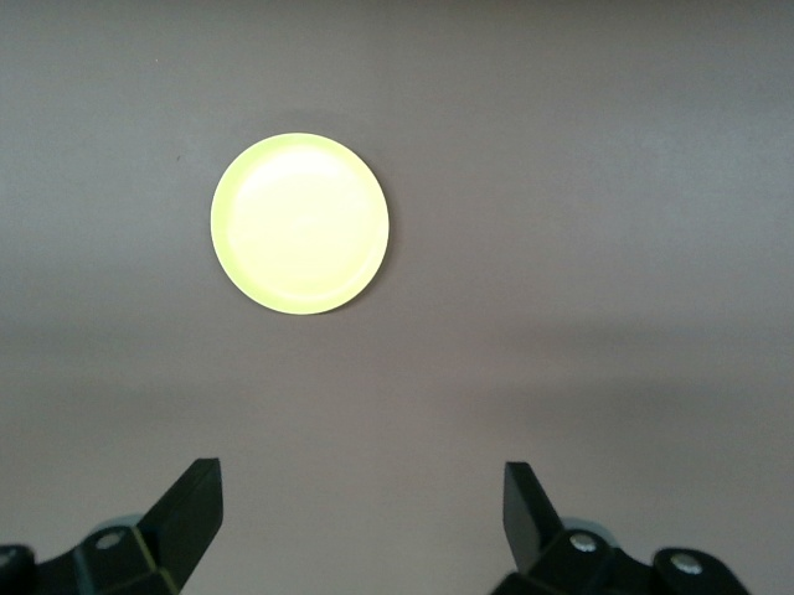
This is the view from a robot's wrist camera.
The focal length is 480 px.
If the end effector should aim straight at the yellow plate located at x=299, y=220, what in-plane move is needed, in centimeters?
left by 9.1, up by 10.3
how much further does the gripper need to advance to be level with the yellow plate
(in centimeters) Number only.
35.5
